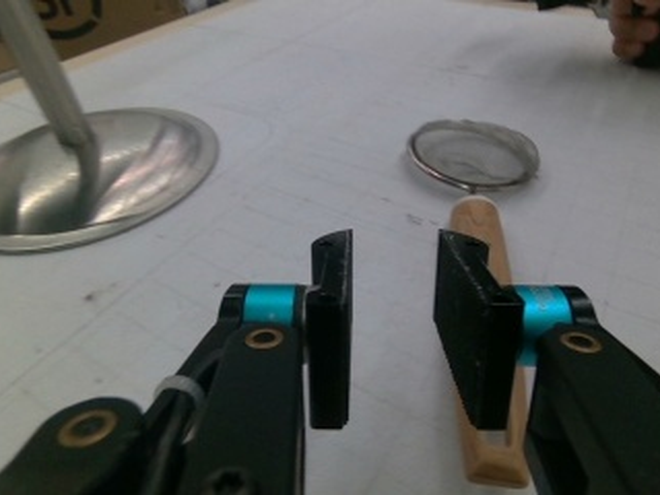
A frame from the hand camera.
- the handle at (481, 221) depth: 18.5 cm
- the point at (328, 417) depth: 8.5 cm
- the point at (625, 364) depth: 6.2 cm
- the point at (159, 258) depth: 20.8 cm
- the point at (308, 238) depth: 21.2 cm
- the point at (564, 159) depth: 24.9 cm
